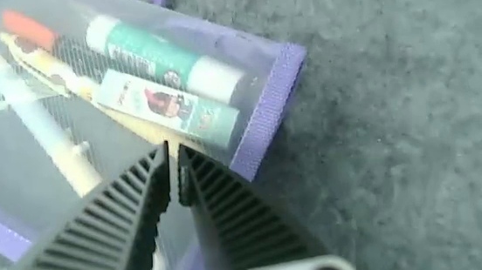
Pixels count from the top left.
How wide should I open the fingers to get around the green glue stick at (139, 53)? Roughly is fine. approx. 0.02 m
